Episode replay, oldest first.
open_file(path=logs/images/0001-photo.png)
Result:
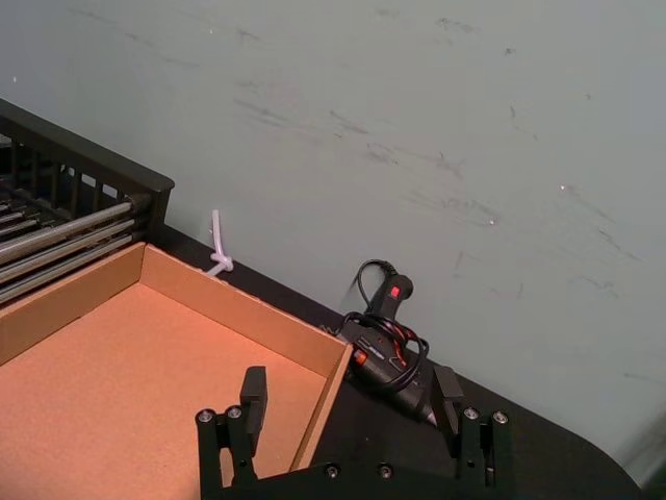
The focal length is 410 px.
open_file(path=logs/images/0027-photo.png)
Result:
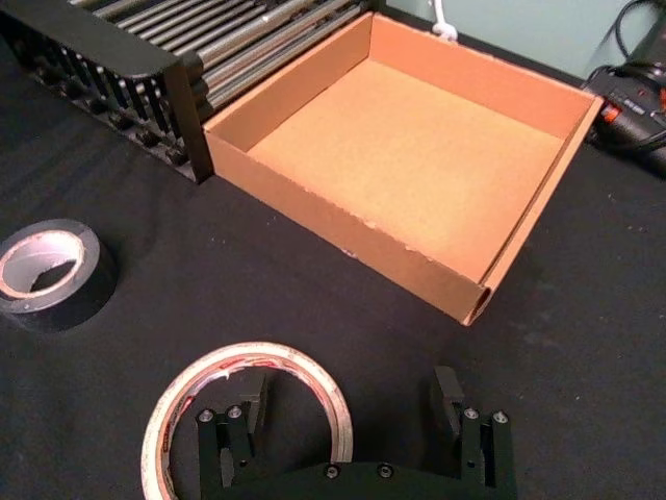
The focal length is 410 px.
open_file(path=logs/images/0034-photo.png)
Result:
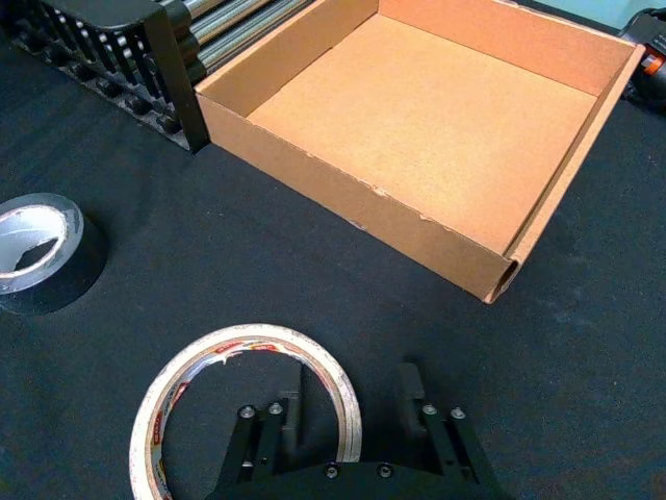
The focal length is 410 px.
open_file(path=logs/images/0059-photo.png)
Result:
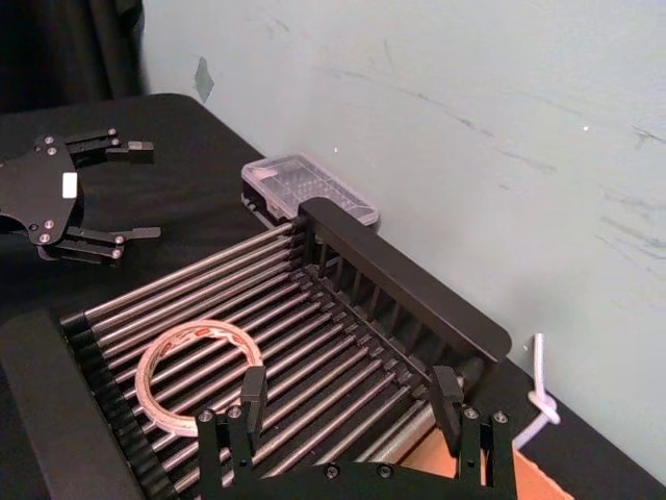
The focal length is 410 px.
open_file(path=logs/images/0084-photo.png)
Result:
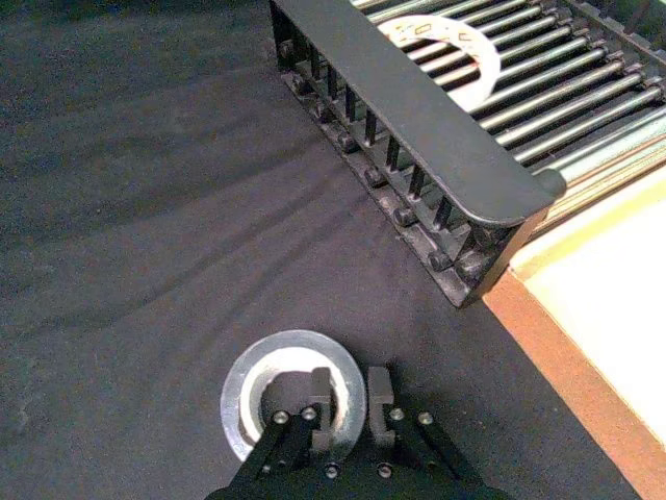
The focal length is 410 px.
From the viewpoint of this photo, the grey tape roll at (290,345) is 18.7 centimeters away.
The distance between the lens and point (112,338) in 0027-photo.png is 21.7 centimeters.
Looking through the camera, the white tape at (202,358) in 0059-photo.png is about 33.4 centimeters away.
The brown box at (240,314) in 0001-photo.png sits 34.2 centimeters from the camera.
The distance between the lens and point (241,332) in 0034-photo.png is 19.2 centimeters.
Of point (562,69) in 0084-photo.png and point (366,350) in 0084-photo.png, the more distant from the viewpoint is point (562,69) in 0084-photo.png.
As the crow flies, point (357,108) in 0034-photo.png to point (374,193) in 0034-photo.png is 10.8 centimeters.
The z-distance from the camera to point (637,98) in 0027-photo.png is 28.9 centimeters.
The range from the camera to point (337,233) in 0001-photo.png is 40.9 centimeters.
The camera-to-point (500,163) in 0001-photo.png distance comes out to 34.3 centimeters.
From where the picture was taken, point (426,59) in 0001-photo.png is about 33.4 centimeters away.
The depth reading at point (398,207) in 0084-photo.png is 22.6 centimeters.
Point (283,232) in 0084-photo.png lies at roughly 23.5 centimeters from the camera.
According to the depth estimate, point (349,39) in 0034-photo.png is 32.4 centimeters from the camera.
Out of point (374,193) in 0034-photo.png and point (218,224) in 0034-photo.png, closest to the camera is point (374,193) in 0034-photo.png.
